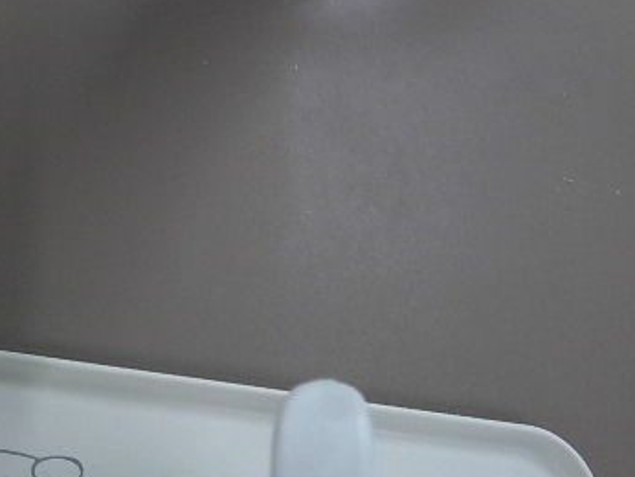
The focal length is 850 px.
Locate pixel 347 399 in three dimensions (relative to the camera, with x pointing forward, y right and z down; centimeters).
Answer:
(12.5, 0.5, 2.4)

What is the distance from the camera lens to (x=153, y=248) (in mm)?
363

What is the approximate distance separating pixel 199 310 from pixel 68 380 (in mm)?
62

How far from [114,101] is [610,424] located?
0.877ft

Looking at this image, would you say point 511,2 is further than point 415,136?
Yes

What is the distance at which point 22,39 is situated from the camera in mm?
383

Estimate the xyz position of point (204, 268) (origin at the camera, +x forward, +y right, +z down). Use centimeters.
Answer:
(36.6, -4.9, 1.3)

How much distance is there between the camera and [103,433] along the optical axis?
327 millimetres

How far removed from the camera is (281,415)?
4.92 inches

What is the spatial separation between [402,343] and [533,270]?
0.256 ft

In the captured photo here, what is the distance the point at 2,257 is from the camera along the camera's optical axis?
0.343 metres

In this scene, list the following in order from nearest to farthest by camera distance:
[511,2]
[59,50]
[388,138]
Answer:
[59,50], [388,138], [511,2]

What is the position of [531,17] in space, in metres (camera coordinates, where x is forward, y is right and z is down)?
(0.467, 0.111, -0.115)

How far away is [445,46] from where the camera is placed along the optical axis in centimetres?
44.5

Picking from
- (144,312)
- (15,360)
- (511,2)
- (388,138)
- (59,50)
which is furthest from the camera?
(511,2)

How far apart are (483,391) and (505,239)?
0.251ft

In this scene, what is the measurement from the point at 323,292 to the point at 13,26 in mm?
183

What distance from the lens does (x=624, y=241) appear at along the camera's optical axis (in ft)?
1.414

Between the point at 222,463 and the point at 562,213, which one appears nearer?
the point at 222,463

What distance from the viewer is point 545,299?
1.335 feet

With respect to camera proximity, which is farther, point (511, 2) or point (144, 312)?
point (511, 2)

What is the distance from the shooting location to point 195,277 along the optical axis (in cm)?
36.3

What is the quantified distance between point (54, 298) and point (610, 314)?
0.257 metres
